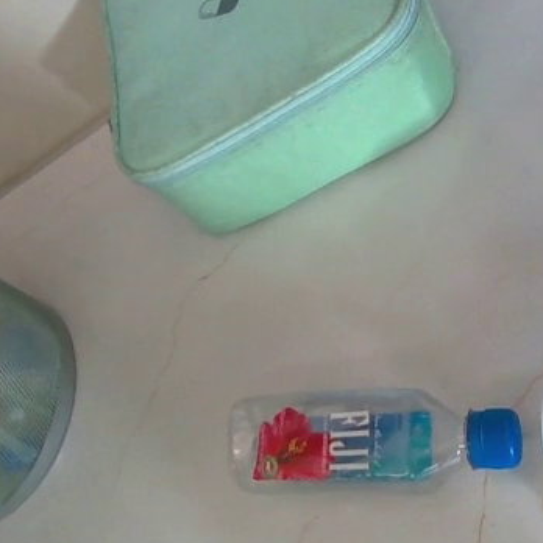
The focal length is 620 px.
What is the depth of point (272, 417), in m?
0.351
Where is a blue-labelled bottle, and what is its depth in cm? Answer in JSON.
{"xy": [376, 436], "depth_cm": 31.5}
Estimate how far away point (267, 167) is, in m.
0.413
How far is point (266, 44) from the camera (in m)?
0.393
